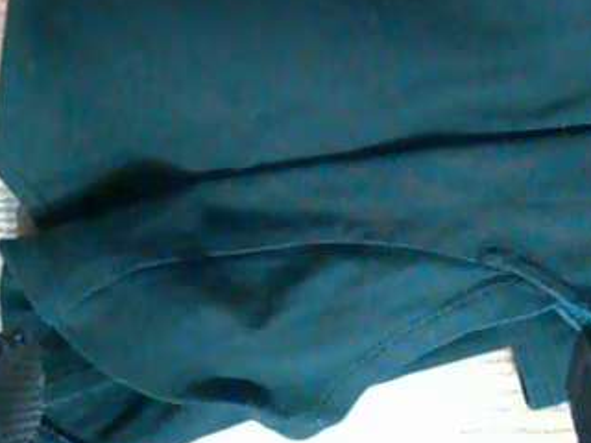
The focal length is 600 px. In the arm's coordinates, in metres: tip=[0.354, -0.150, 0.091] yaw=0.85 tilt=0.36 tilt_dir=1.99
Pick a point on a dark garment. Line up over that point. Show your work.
Dark garment: at (440, 106)
Where the gripper would land: (244, 218)
Gap right in the image ≈ 0.063 m
Gap up in the image ≈ 0.034 m
Image right, in the arm's axes = (cos(yaw), sin(yaw)) = (cos(0.85), sin(0.85)) = (0.660, 0.751)
Image up, in the arm's axes = (-sin(yaw), cos(yaw)) = (-0.751, 0.660)
Move = gap right · image right + gap up · image up = 0.063 · (0.660, 0.751) + 0.034 · (-0.751, 0.660) = (0.016, 0.070) m
Target = tip + move = (0.354, -0.150) + (0.016, 0.070) = (0.370, -0.080) m
Distance to move = √(0.016² + 0.070²) = 0.072 m
Lined up before moving (within 0.02 m)? 0.072 ≥ 0.02, so no
